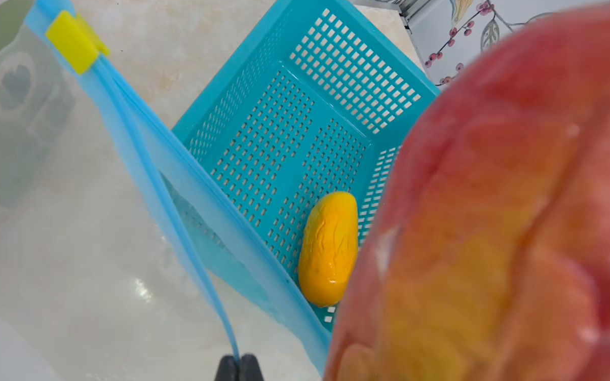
1. hey which is further back, the basket at pixel column 259, row 134 or the yellow fruit at pixel column 329, row 250
the basket
2. Pixel column 162, row 43 closer than pixel column 96, row 318? Write 1 for yes and 0 for no.
0
3. How much farther away does pixel column 187, row 349 sit than pixel column 19, row 332, in cm?
7.2 centimetres
4. The yellow fruit at pixel column 329, row 250 is how far from pixel column 103, row 226, in cm?
22.3 centimetres
5. How much deeper does pixel column 290, row 142 sit in the image than pixel column 310, row 243, in cm?
7.6 centimetres
6. How far is pixel column 187, row 349 to pixel column 162, row 43, in cm?
32.2 centimetres
7. What's the z-distance of pixel column 103, row 226 from the camera, in cm?
28.9 centimetres
